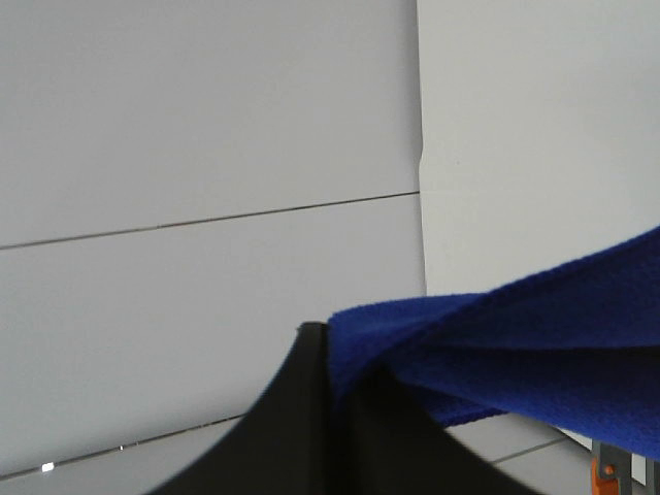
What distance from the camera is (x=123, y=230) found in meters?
0.903

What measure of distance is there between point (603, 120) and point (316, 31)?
55.9cm

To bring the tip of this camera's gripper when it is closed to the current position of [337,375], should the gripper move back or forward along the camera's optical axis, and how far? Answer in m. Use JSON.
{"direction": "back", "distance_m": 0.025}

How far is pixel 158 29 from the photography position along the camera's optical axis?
0.893m

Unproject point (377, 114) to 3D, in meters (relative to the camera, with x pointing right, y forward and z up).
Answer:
(0.102, 1.036, 0.224)

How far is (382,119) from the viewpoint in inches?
40.91

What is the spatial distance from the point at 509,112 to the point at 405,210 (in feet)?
1.099

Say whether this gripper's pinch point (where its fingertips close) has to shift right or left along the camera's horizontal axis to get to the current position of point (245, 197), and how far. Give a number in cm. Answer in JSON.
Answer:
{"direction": "left", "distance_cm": 15.6}

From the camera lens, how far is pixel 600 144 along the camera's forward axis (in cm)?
65.1

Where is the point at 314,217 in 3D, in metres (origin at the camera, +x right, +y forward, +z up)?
(-0.028, 1.010, 0.016)

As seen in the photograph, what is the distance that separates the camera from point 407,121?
1058 millimetres

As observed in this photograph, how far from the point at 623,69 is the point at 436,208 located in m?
0.488

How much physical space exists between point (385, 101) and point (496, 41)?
0.914ft

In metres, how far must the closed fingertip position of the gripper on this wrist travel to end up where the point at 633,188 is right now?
0.619

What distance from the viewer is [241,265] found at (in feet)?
3.189

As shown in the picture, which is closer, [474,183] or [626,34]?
[626,34]

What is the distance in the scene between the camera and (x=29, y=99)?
841 mm

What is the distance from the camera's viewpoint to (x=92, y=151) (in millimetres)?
877

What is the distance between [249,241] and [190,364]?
25.4cm

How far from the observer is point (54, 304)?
87.7 centimetres

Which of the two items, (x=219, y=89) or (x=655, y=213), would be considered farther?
(x=219, y=89)

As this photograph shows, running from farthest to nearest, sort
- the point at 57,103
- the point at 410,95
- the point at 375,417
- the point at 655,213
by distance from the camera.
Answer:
1. the point at 410,95
2. the point at 57,103
3. the point at 655,213
4. the point at 375,417

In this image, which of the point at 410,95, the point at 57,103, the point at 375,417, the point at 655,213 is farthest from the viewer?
the point at 410,95

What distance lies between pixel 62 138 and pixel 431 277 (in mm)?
762

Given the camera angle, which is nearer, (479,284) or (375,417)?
(375,417)

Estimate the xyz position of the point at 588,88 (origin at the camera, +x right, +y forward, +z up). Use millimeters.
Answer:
(333, 657, 175)

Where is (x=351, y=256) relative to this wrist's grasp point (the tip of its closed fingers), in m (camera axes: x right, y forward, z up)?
(0.048, 0.923, -0.032)
